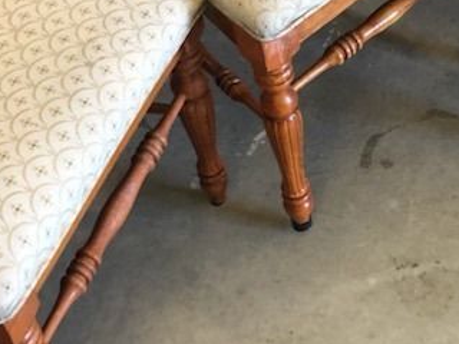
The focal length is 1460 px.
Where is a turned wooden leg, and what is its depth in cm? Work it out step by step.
Pixel: (200, 116)
Edges: (195, 25), (217, 205)
Span in pixels = √((217 - 195)² + (205 - 25)²) = 181 px
True span ≈ 24.6 cm
Distance = focal length · true span / span in pixels = 1460 · 24.6 / 181 = 198.4 cm
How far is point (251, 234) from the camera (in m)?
2.06
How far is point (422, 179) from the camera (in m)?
2.11
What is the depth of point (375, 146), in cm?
216.0
